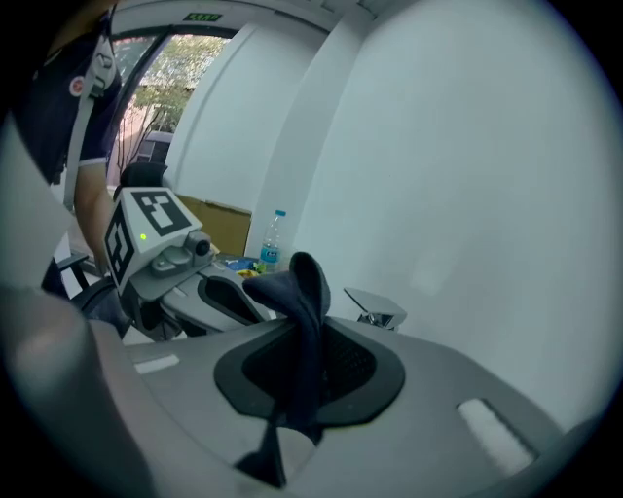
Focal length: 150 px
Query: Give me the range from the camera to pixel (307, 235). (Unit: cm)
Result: 56 centimetres.
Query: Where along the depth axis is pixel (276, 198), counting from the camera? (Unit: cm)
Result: 57 centimetres.
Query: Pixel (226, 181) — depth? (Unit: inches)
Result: 29 inches.
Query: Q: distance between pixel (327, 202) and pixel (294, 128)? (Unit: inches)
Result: 14 inches.
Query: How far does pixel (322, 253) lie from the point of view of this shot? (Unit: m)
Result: 0.44 metres.
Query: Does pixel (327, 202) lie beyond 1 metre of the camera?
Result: No.
